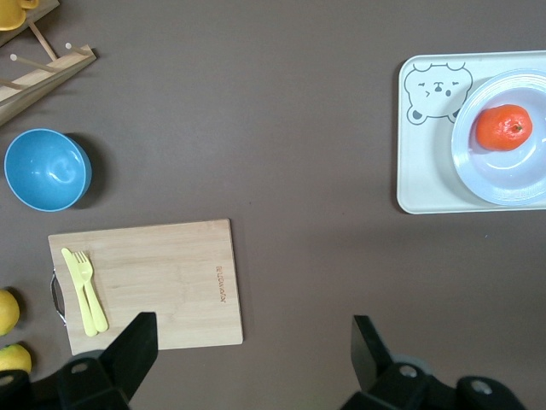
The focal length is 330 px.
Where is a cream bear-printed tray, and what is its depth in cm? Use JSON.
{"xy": [435, 83], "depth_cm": 55.5}
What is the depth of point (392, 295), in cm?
61.4
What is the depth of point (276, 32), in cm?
54.7
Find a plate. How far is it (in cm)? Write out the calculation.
Pixel: (503, 177)
Edges: (498, 75), (498, 204)
Size in pixels = 204 - 75 = 129 px
True size ~ 21.7 cm
Distance from the camera = focal length * true size / size in pixels = 330 * 21.7 / 129 = 55.5 cm
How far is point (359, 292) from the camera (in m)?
0.61
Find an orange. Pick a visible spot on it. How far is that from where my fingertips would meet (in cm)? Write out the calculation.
Where the fingertips would meet: pixel (254, 333), depth ~ 16.4 cm
Orange: pixel (505, 125), depth ~ 50.8 cm
Forward = object depth - fingertip depth = 50.8 - 16.4 = 34.4 cm
Right of the fingertips ~ 36.7 cm
Down from the fingertips ~ -19.0 cm
Distance = sqrt(forward**2 + right**2 + down**2) = sqrt(34.4**2 + 36.7**2 + (-19.0)**2) = 53.8 cm
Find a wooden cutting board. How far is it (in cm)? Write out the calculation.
Pixel: (173, 271)
Edges: (63, 296), (235, 281)
Size in pixels = sqrt((235 - 63)**2 + (296 - 281)**2) = 173 px
True size ~ 32.2 cm
Distance from the camera = focal length * true size / size in pixels = 330 * 32.2 / 173 = 61.4 cm
